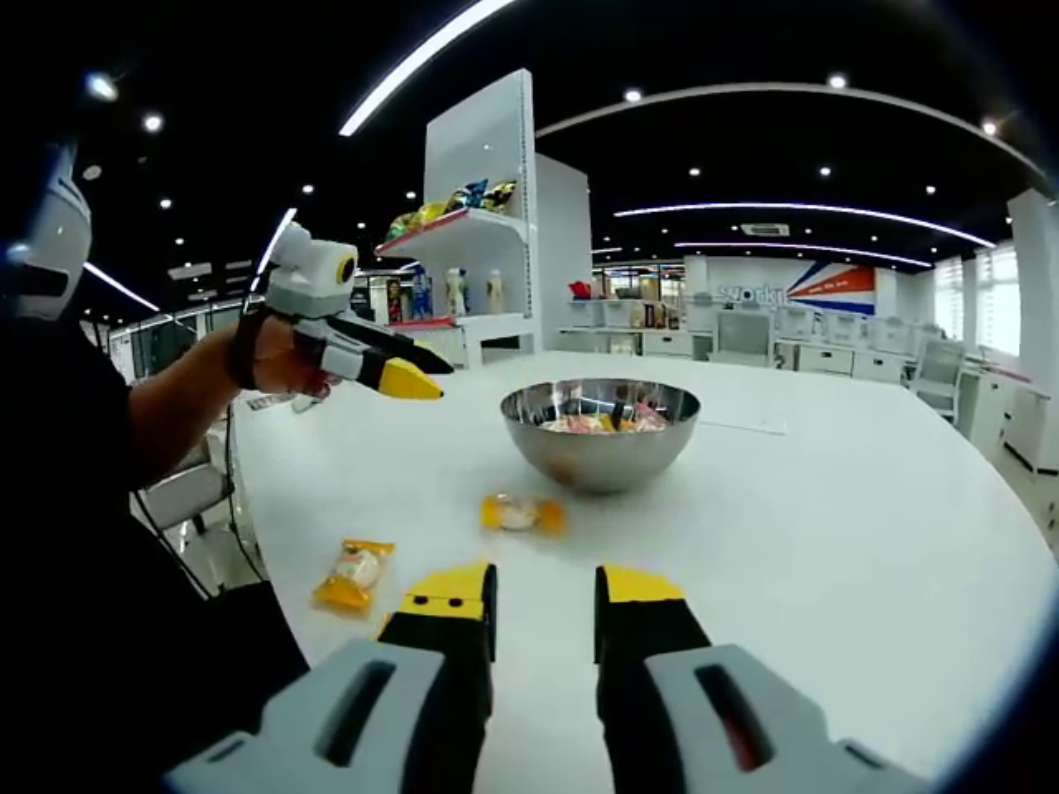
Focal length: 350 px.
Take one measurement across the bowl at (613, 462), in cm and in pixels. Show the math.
True size ≈ 15.6 cm
Edge pixels: (512, 435), (690, 435)
Apparent size = 690 - 512 = 178 px
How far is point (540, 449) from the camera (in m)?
0.29
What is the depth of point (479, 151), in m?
1.27
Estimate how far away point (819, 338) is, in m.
1.77
